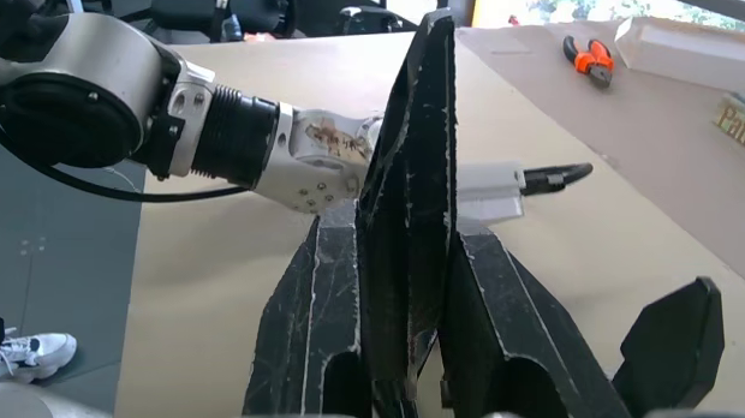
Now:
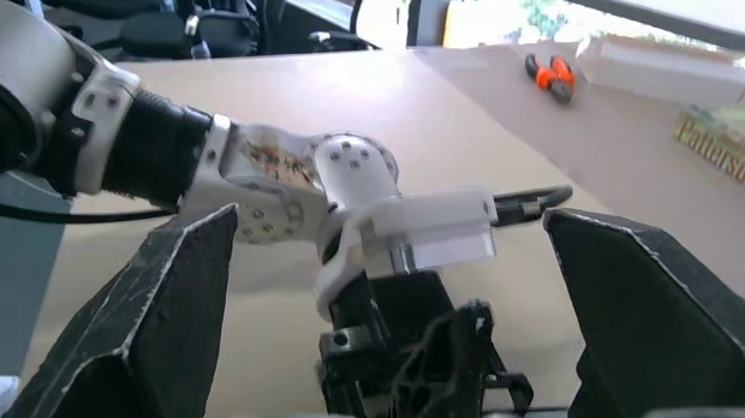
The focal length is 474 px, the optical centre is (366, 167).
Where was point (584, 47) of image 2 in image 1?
[624, 31]
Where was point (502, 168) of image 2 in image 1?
[543, 154]
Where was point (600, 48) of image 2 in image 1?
[640, 32]
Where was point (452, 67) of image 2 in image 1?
[489, 50]
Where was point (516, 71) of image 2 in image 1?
[553, 53]
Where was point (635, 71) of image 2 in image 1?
[675, 55]
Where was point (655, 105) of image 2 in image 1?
[694, 90]
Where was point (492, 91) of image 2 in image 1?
[530, 75]
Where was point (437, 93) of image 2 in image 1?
[476, 76]
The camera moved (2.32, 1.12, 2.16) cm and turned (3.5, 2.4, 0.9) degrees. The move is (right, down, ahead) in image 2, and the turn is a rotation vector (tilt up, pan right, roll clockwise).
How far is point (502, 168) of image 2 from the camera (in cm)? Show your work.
Same point in image 1: (543, 154)
Lens distortion: small
Corrected for the turn = (543, 154) rotated by (-3.5, -2.4, -0.9) degrees = (521, 180)
Parallax in x = 521 − 502 = 19 px
Pixels from centre = 521 − 366 = 155 px
Depth = (focal length × move right − pixels from centre × move ahead) ÷ parallax = (474 × 2.32 − 155 × 2.16) ÷ 19 = (1099.68 − 334.8) ÷ 19 = 764.88 ÷ 19 = 40.3 cm
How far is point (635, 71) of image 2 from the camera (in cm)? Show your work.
Same point in image 1: (675, 55)
Lens distortion: small
Corrected for the turn = (675, 55) rotated by (-3.5, -2.4, -0.9) degrees = (642, 83)
Parallax in y = 83 − 71 = 12 px
Pixels from centre = 83 − 167 = -84 px
Depth = (focal length × move down − pixels from centre × move ahead) ÷ parallax = (474 × 1.12 − (-84) × 2.16) ÷ 12 = (530.88 − (-181.44)) ÷ 12 = 712.32 ÷ 12 = 59.4 cm
